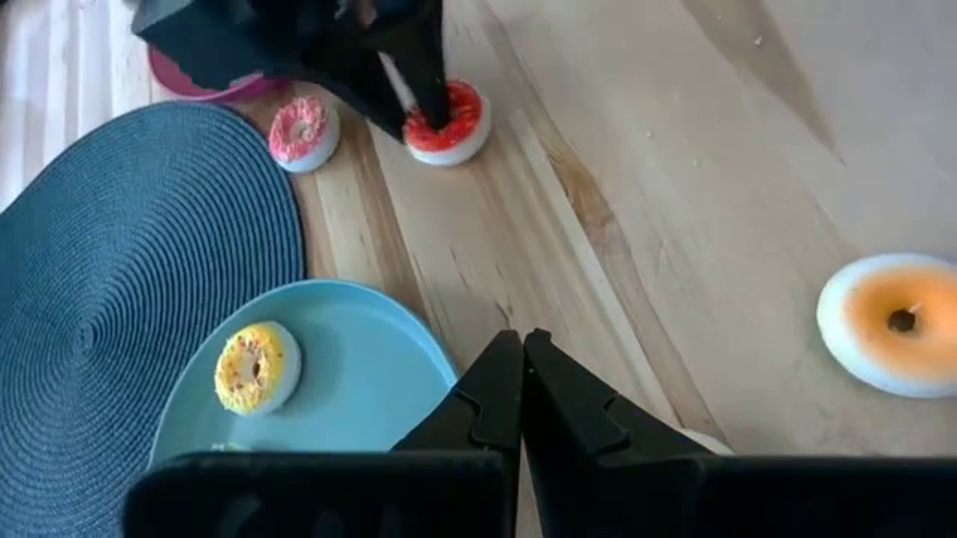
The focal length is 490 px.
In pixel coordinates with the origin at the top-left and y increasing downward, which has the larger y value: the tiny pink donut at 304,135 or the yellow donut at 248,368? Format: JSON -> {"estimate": "the yellow donut"}
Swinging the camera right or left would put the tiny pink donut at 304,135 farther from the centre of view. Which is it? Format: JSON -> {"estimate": "right"}
